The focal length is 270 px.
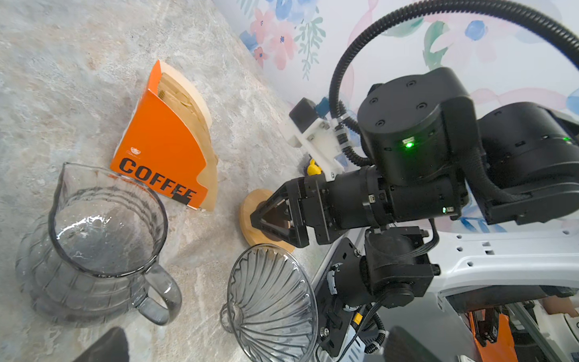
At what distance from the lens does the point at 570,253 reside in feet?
1.111

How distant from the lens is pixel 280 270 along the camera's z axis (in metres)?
0.300

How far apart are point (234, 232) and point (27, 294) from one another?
222mm

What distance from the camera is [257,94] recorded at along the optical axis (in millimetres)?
580

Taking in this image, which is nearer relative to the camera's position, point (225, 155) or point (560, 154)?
point (560, 154)

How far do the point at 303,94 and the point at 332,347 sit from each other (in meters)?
0.526

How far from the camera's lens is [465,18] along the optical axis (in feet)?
1.671

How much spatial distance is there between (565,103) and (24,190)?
2.499 feet

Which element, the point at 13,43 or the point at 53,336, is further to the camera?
the point at 13,43

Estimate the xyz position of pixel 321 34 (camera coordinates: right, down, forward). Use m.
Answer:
(0.068, -0.308, 0.622)

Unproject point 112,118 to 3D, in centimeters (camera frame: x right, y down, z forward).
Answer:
(-22.8, -7.4, 32.2)

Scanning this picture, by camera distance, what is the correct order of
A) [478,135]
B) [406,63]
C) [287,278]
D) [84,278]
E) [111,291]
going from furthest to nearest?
[406,63], [287,278], [478,135], [111,291], [84,278]

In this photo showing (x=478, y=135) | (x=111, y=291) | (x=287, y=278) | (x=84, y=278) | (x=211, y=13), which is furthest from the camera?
(x=211, y=13)

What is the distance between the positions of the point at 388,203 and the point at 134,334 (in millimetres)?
267

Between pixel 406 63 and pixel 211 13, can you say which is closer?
pixel 406 63

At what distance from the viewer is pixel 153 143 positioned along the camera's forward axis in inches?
10.47

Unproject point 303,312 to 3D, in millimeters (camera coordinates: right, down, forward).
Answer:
(14, 134, 293)

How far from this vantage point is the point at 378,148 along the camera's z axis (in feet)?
0.713

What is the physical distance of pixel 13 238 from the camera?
0.676ft

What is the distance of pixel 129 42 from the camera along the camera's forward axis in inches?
15.84

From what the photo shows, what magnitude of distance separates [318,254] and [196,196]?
9.36 inches

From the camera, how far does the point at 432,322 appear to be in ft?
1.971

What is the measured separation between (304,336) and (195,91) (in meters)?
0.277
